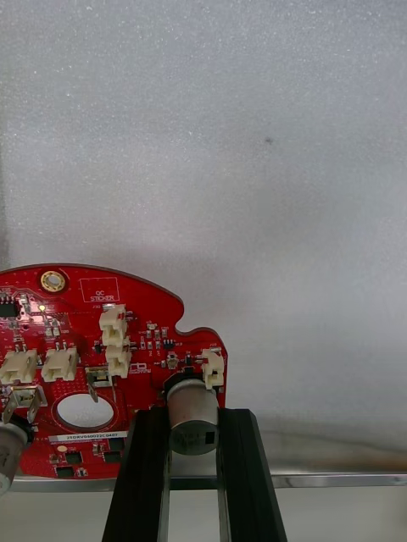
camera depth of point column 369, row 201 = 14 centimeters
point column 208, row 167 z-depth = 13 centimeters
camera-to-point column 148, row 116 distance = 12 centimeters
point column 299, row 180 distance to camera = 13 centimeters
